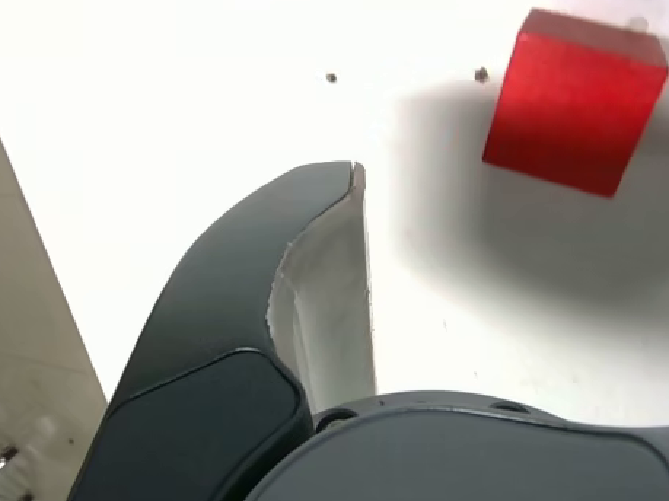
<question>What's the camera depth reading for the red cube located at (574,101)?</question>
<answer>roughly 6.2in</answer>
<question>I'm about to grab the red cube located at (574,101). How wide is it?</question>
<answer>roughly 1.6in</answer>
